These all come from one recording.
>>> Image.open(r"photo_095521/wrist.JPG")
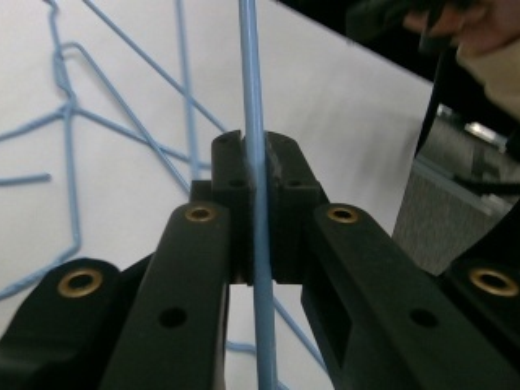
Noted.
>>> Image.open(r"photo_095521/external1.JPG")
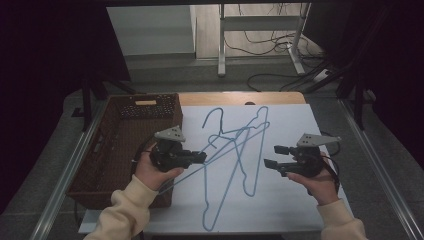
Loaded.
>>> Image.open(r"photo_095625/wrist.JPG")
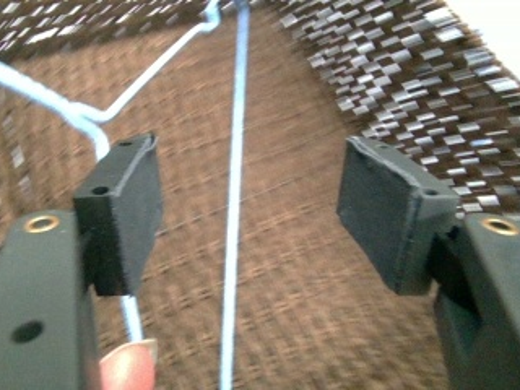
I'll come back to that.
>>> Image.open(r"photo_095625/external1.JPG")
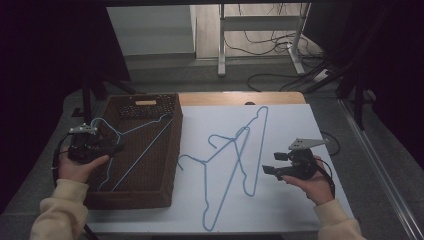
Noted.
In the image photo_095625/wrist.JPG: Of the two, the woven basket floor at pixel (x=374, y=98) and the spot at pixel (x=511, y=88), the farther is the woven basket floor at pixel (x=374, y=98).
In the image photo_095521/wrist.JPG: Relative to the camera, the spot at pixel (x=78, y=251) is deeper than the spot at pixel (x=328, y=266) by 0.180m.
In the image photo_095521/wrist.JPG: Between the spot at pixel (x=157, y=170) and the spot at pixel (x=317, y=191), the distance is 0.245m.
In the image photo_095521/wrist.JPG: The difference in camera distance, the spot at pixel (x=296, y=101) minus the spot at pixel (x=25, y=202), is 0.152m.
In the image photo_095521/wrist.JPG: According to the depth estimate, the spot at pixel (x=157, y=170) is 0.308m from the camera.
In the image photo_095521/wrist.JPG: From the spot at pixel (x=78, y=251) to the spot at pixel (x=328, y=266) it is 0.235m.
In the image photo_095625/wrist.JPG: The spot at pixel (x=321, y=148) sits 0.282m from the camera.
